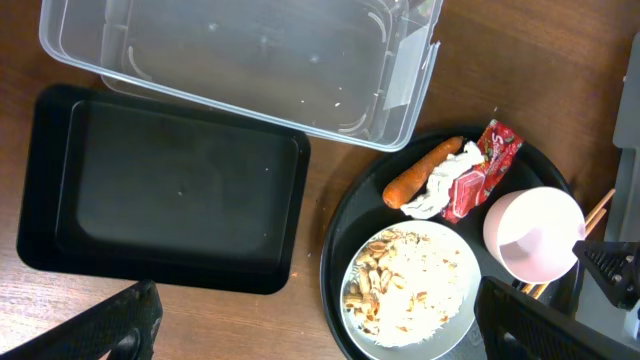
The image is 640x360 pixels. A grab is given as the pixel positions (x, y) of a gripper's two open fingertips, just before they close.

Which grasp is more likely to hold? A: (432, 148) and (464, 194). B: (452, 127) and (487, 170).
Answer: B

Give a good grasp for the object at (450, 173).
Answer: [[454, 128], [475, 180]]

